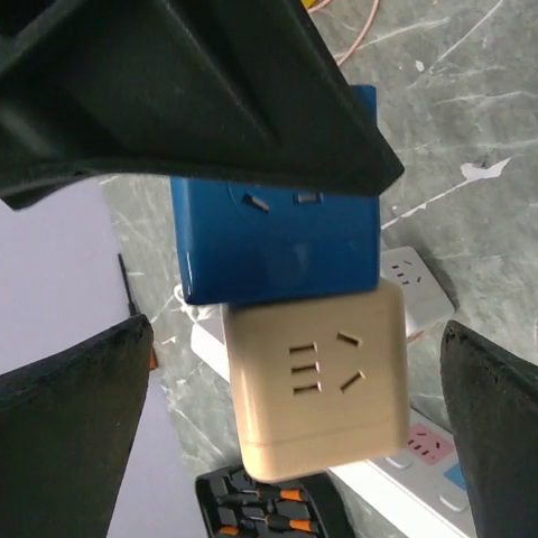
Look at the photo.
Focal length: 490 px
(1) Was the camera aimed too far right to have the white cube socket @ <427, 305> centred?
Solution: no
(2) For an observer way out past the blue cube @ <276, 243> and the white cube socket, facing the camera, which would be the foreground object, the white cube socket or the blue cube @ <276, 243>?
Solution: the white cube socket
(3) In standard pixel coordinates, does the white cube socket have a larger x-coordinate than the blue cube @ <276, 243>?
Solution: yes
